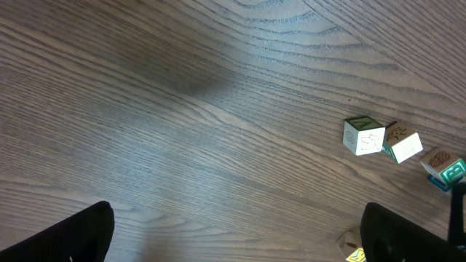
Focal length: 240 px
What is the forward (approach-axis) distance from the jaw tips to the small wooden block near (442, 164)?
around 0.171 meters
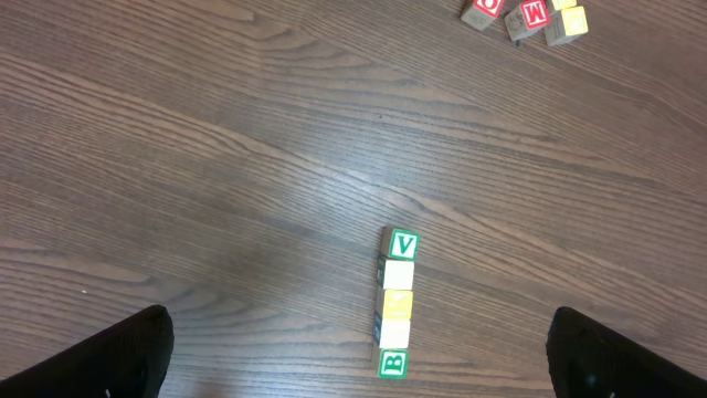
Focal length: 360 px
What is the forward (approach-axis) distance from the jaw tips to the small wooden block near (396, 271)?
around 0.225 meters
